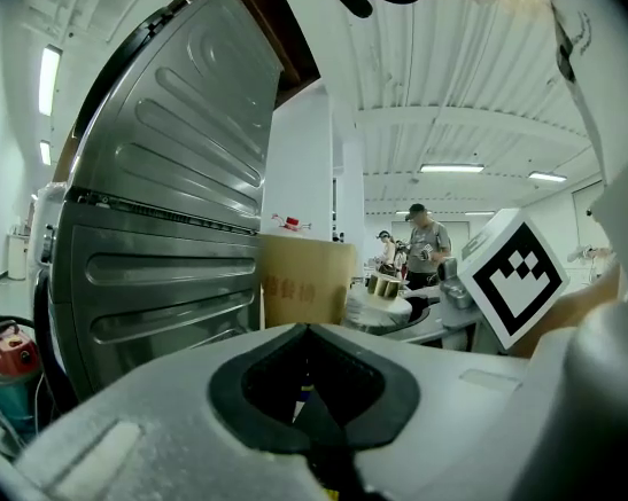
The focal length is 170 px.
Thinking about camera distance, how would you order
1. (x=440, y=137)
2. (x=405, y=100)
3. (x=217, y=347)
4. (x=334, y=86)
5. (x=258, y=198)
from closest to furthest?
(x=217, y=347), (x=258, y=198), (x=334, y=86), (x=405, y=100), (x=440, y=137)

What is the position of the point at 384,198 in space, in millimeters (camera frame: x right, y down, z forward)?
(2088, -1516, 4849)

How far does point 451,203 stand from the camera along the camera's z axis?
14.242ft

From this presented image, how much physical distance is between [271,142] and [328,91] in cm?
74.8

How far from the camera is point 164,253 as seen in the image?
0.796 feet

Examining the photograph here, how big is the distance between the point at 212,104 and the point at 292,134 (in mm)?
1281

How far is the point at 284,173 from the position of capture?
53.31 inches

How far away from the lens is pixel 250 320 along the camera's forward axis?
0.493 metres

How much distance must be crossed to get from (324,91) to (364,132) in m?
1.105

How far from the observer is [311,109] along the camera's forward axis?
133.3 cm

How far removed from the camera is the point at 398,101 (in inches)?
59.88

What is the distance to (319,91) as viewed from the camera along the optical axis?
1327mm

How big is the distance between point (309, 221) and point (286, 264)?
628mm

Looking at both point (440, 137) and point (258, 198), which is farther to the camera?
point (440, 137)

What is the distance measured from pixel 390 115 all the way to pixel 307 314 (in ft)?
7.600

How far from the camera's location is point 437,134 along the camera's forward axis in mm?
1968

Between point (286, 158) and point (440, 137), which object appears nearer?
point (286, 158)

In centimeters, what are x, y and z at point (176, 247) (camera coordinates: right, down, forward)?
(-25.1, -0.4, 26.4)

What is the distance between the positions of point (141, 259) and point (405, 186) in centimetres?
474.6

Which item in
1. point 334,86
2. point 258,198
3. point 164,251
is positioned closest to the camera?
point 164,251

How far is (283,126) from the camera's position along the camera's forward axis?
4.543 ft

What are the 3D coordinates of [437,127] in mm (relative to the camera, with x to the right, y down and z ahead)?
(1774, -1695, 1833)

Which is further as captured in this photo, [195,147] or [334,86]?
[334,86]
